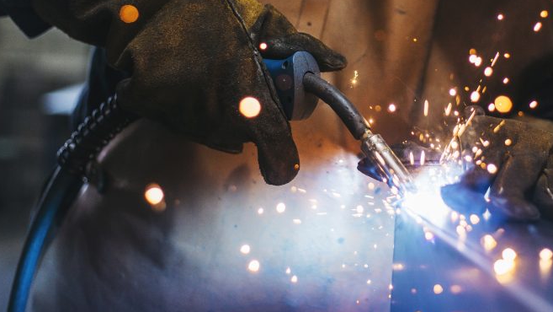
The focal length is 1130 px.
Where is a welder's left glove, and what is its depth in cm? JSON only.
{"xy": [533, 174], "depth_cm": 103.4}
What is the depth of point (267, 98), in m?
0.961
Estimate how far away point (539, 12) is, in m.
1.287
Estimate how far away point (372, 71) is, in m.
1.176
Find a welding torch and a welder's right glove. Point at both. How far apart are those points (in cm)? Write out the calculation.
Welding torch: at (305, 99), depth ≈ 98.3 cm
Welder's right glove: at (171, 29), depth ≈ 97.1 cm
Difference in the image plane ≈ 13.0 cm
Depth difference = 98.3 − 97.1 = 1.2 cm
Total distance = √(difference in the image plane² + depth difference²) = √(13.0² + 1.2²) = 13.1 cm
